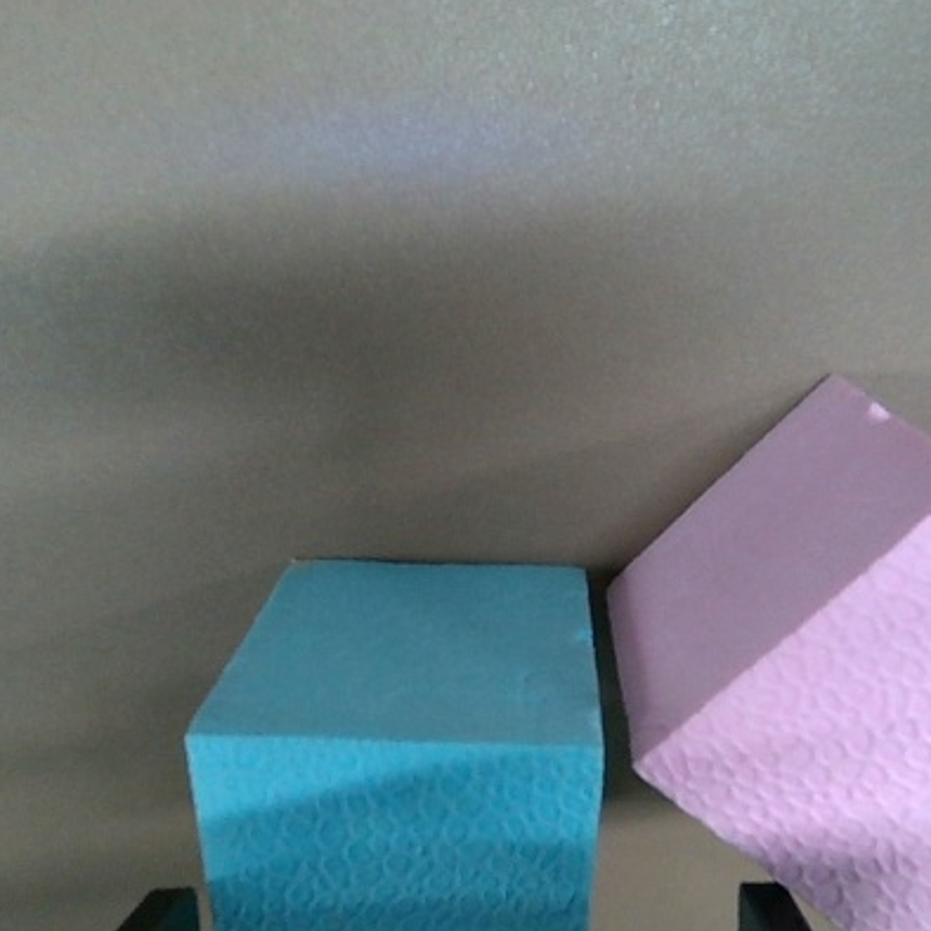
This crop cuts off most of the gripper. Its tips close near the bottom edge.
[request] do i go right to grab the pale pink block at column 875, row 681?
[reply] Yes.
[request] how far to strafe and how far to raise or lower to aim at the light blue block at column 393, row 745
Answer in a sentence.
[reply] Correction is 0.9 cm to the left and 3.9 cm up.
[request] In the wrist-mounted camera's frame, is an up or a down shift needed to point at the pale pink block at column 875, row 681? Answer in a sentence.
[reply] It's up.
